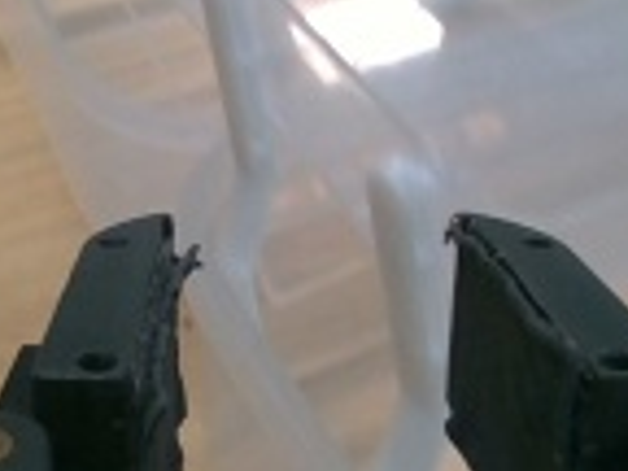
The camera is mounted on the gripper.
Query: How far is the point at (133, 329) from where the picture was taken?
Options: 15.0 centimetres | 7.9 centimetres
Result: 7.9 centimetres
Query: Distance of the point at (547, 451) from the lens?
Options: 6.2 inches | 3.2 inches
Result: 3.2 inches
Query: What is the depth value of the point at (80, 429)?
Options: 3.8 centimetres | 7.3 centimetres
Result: 7.3 centimetres
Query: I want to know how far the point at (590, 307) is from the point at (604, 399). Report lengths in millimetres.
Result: 13 millimetres.
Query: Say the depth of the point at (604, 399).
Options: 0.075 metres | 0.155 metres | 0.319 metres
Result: 0.075 metres
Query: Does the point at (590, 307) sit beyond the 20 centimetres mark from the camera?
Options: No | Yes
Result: No
